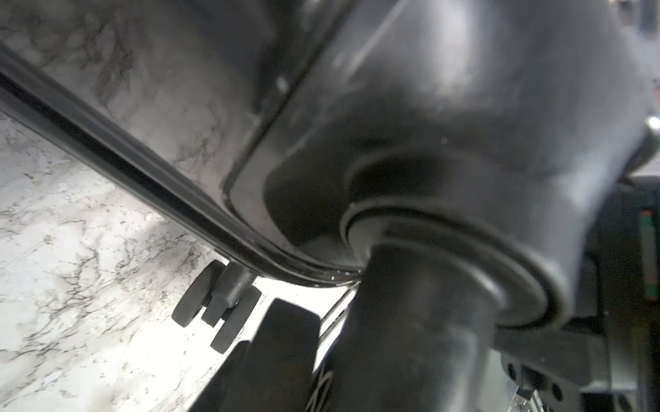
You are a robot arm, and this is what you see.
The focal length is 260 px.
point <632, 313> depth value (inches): 4
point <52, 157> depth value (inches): 8
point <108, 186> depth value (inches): 9
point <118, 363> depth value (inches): 9
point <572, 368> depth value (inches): 4
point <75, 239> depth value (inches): 9
